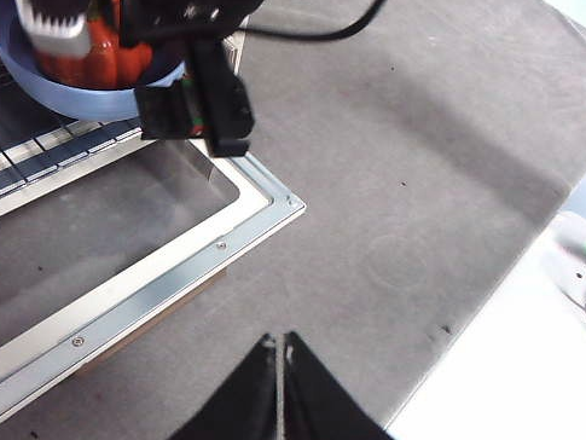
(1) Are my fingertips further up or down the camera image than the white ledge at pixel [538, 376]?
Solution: Up
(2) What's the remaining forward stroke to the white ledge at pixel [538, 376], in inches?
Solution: 10.6 inches
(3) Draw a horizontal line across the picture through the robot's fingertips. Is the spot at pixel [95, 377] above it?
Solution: No
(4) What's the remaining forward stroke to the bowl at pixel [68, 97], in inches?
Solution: 10.6 inches
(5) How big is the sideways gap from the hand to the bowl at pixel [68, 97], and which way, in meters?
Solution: 0.147 meters to the left
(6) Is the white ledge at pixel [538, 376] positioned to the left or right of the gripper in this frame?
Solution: Right
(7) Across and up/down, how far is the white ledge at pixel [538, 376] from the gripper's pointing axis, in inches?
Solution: 8.4 inches to the right, 8.4 inches down
